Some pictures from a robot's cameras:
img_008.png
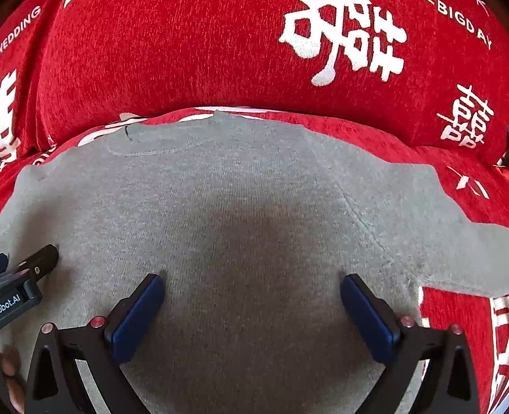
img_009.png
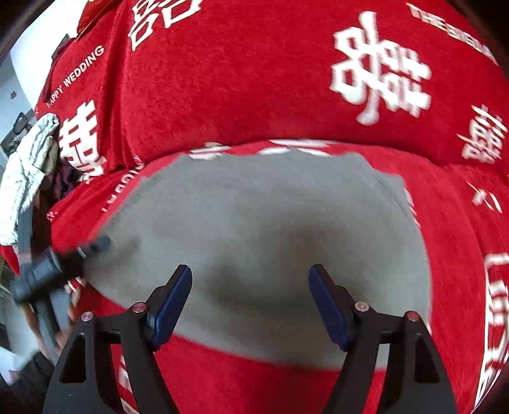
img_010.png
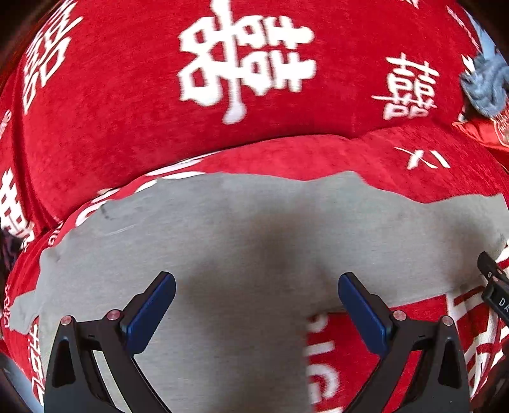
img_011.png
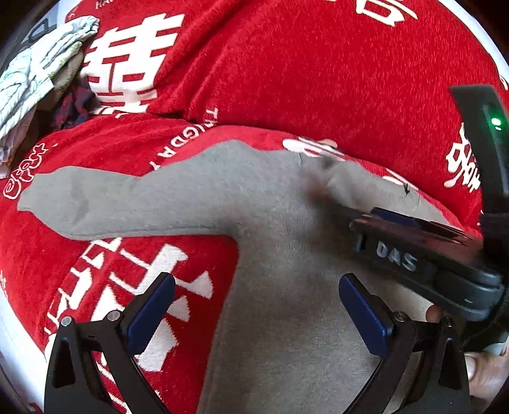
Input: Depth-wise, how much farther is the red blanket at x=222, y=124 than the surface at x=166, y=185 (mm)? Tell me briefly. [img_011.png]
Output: by 174 mm
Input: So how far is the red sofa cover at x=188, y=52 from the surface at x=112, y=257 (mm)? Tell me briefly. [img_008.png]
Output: Roughly 252 mm.
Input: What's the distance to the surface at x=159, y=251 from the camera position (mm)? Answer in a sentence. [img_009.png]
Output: The camera is 216 mm from the surface at x=159, y=251.
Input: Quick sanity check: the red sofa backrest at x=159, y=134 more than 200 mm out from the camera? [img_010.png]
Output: yes
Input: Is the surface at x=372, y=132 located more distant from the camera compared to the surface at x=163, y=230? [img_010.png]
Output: yes
